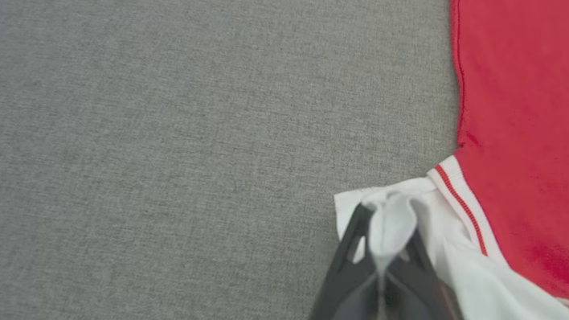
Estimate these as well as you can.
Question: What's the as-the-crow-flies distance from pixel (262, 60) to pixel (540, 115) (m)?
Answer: 0.160 metres

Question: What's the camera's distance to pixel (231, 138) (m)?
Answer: 0.204 metres

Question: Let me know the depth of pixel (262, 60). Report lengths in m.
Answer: 0.231 metres

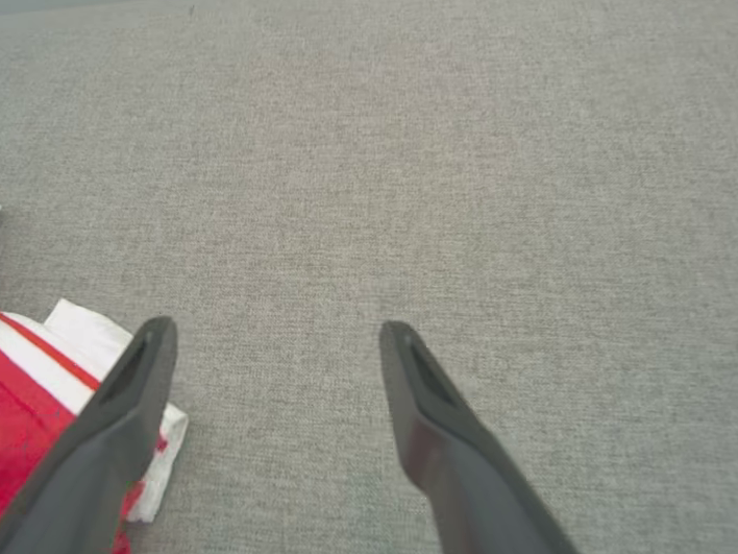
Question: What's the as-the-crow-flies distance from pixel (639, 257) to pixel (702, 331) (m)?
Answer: 0.032 metres

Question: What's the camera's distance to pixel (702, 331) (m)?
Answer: 0.196 metres

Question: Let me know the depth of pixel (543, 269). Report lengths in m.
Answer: 0.207 metres

